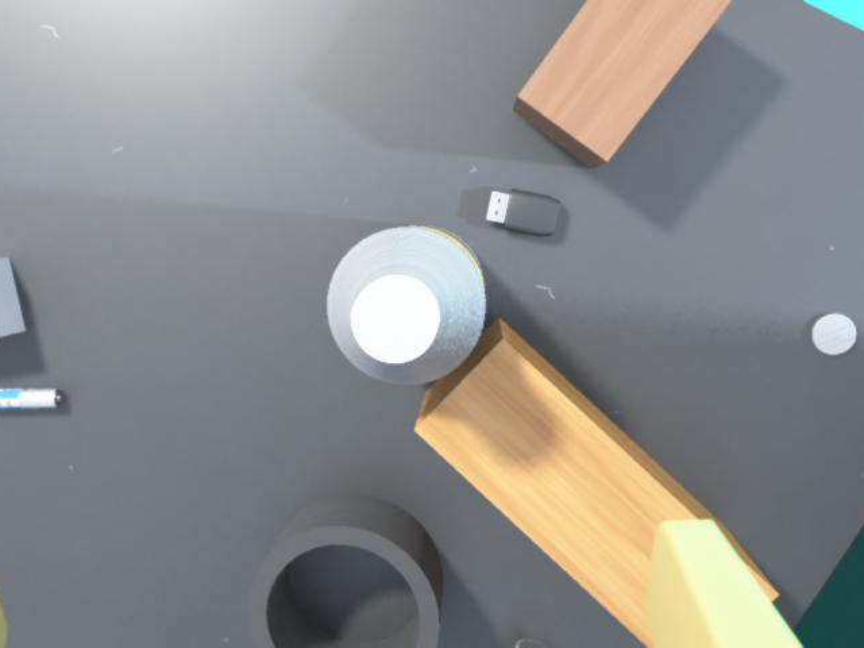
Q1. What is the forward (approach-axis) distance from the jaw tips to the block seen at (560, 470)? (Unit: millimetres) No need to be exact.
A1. 210

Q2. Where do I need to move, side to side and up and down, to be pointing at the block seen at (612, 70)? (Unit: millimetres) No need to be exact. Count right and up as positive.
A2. [107, 3]

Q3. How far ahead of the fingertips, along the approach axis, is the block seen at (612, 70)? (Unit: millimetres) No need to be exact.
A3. 296

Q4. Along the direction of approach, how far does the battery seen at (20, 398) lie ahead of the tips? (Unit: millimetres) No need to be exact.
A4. 309

